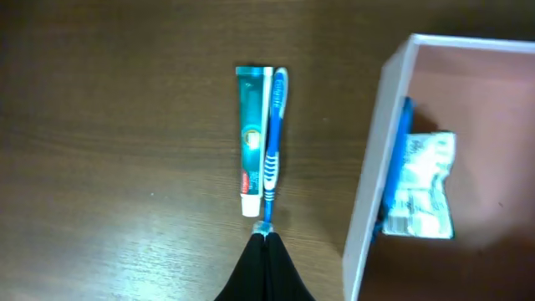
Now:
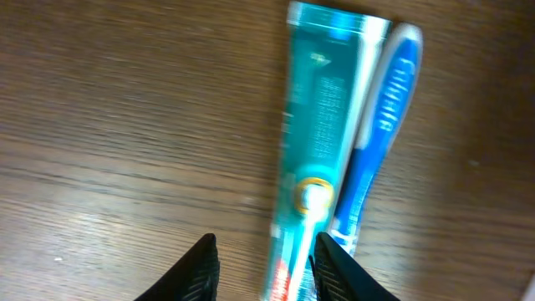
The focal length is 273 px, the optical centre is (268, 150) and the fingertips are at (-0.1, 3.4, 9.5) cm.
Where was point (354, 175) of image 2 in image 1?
[271, 129]
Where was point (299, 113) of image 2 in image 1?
[243, 106]
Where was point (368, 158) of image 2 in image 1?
[275, 121]
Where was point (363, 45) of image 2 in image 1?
[265, 77]
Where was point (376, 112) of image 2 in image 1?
[273, 101]
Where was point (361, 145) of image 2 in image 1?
[270, 115]
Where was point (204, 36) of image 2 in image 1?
[209, 84]
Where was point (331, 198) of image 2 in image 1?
[262, 139]
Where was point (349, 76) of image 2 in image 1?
[260, 89]
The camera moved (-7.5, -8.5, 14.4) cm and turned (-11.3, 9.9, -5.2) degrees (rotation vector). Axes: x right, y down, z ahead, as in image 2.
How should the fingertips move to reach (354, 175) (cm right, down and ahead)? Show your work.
Match in image 1: (271, 129)
Lens distortion: small
With the camera's turn undone = (271, 129) rotated by (11.3, -9.9, 5.2) degrees = (227, 71)
Disparity in x = 227 − 354 = -127 px
Pixels from centre = 227 − 268 = -41 px
Depth = (focal length × move right − pixels from centre × move ahead) / disparity = (273 × (-7.5) − (-41) × 14.4) / (-127) = (-2047.5 − (-590.4)) / (-127) = -1457.1 / (-127) = 11.5 cm
Right of the camera = (x − centre x) × depth / focal length = (354 − 268) × 11.5 / 273 = 3.6 cm
Down from the camera = (y − centre y) × depth / focal length = (175 − 150) × 11.5 / 273 = 1.1 cm
From the fingertips = (right, down, depth) − fingertips = (3.6, 1.1, 11.5) − (-0.1, 3.4, 9.5) = (3.7, -2.3, 2.0) cm
Between the fingers? no
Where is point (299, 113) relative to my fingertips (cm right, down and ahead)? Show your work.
Match in image 1: (243, 106)
Lens distortion: small
With the camera's turn undone = (243, 106) rotated by (11.3, -9.9, 5.2) degrees = (198, 41)
Disparity in x = 198 − 299 = -101 px
Pixels from centre = 198 − 268 = -70 px
Depth = (focal length × move right − pixels from centre × move ahead) / disparity = (273 × (-7.5) − (-70) × 14.4) / (-101) = (-2047.5 − (-1008)) / (-101) = -1039.5 / (-101) = 10.3 cm
Right of the camera = (x − centre x) × depth / focal length = (299 − 268) × 10.3 / 273 = 1.2 cm
Down from the camera = (y − centre y) × depth / focal length = (113 − 150) × 10.3 / 273 = -1.4 cm
From the fingertips = (right, down, depth) − fingertips = (1.2, -1.4, 10.3) − (-0.1, 3.4, 9.5) = (1.3, -4.8, 0.8) cm
Between the fingers? no
